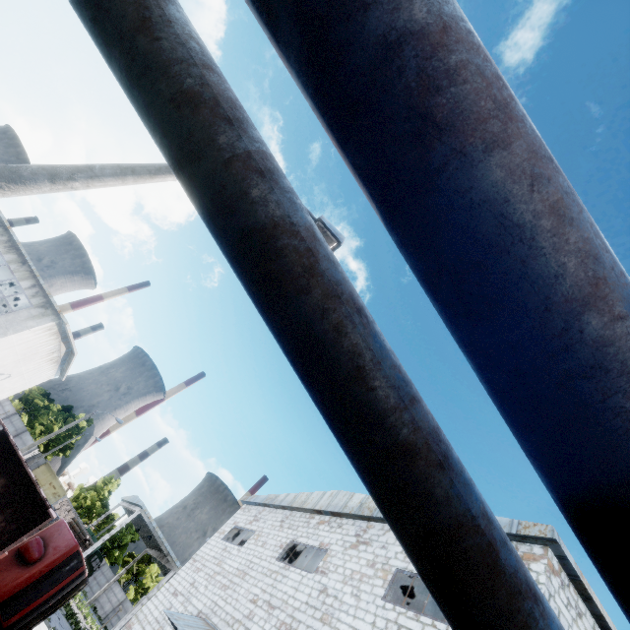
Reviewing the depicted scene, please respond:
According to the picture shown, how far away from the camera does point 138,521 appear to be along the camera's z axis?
39.3m

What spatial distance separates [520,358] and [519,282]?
258 millimetres

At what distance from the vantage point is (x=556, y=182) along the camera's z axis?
3.16ft

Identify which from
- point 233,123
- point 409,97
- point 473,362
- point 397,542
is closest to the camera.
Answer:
point 409,97

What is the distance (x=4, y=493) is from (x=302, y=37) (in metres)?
20.2

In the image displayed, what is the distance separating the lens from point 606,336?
0.93 m

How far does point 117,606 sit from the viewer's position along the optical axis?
1849 inches

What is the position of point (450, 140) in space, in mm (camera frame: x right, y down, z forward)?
(411, -531, 957)

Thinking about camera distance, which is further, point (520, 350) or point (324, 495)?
point (324, 495)

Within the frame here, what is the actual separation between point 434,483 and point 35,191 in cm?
572

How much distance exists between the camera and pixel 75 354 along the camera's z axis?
92.2 feet

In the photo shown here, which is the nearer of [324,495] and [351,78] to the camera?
[351,78]

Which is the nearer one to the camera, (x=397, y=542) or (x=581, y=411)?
(x=581, y=411)

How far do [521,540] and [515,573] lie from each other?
31.6ft

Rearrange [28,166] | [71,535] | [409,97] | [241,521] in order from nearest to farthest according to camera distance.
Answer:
[409,97] → [28,166] → [71,535] → [241,521]

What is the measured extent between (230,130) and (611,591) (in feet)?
8.91

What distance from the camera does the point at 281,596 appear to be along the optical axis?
1192cm

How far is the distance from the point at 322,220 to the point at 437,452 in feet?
21.6

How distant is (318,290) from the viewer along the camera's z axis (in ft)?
5.53

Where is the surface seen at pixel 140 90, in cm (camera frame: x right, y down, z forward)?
(-97, -125, 176)

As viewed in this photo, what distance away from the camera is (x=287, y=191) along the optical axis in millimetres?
1797

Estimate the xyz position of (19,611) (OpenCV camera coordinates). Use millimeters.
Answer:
(-12105, 12145, 12891)

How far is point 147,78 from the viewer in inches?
67.5
